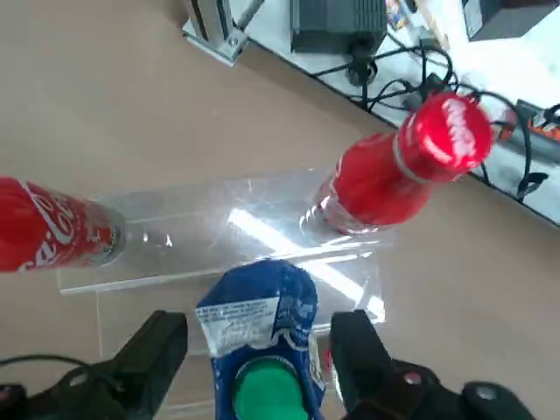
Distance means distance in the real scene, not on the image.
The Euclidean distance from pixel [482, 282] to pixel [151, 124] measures 487mm.
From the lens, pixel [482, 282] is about 446mm away.
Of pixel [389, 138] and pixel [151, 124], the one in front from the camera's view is pixel [389, 138].
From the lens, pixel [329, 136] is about 458mm away.
